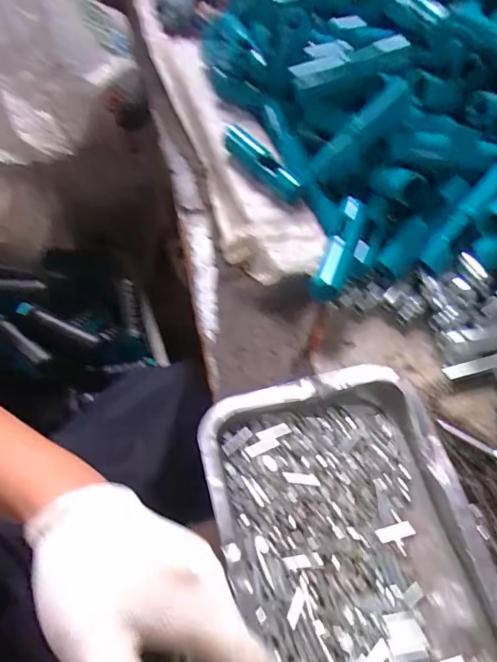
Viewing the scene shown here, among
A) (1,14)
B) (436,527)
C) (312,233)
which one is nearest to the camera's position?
(436,527)

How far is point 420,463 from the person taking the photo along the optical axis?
0.340m

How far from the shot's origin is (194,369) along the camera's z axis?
567mm

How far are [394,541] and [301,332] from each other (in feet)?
0.692

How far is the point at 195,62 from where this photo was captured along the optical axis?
683 millimetres

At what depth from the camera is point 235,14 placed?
69.1 centimetres

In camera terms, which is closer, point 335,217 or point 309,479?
point 309,479

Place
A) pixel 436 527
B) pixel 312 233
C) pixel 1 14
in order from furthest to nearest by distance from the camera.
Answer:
1. pixel 1 14
2. pixel 312 233
3. pixel 436 527

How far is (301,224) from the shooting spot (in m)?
0.507

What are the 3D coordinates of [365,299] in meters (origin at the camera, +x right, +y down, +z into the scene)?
(0.125, -0.031, 0.471)

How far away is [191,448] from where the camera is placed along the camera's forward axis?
49.8 cm

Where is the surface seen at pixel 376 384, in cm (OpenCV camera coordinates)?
(11.3, 4.8, 37.9)

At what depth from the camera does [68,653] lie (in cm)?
17.6

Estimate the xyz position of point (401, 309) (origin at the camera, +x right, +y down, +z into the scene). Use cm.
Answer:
(16.4, -2.0, 47.1)

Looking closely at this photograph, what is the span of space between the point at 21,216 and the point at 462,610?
0.850 metres

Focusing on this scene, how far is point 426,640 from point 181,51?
780 millimetres

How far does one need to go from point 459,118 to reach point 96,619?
0.550 m

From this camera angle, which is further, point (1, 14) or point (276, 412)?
point (1, 14)

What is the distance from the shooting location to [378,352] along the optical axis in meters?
0.457

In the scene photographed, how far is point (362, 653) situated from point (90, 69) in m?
0.747

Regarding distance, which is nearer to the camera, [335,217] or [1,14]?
[335,217]

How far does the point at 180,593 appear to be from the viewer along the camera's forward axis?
20.2 centimetres

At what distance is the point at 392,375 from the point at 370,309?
0.111 metres
